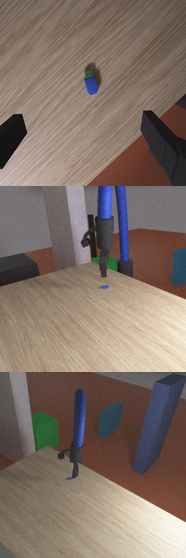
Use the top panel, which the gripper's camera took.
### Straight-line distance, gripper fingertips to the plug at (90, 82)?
My estimate: 3.7 inches.

